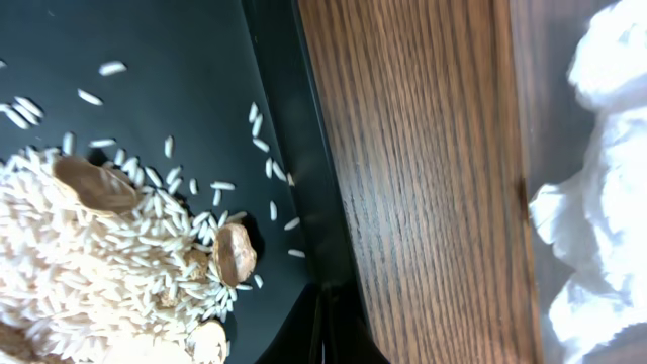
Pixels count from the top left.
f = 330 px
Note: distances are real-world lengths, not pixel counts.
I'm wondering how far the spot at pixel (214, 153) is from the spot at pixel (265, 41).
About 0.039m, straight-line.

Looking at this photo, would you say the spot at pixel (413, 320) is nearer to the camera than the spot at pixel (265, 41)?
no

Which one is less deep in the scene, the spot at pixel (246, 30) or the spot at pixel (473, 158)?
It's the spot at pixel (246, 30).

Compute the depth of the spot at pixel (242, 341) in camera coordinates.
About 0.122m from the camera.

Along the viewing direction, how far away is the spot at pixel (550, 189)?
0.128m, roughly.

Kindly provide the distance between the spot at pixel (473, 158) and the spot at pixel (413, 320).
The distance is about 0.073m.

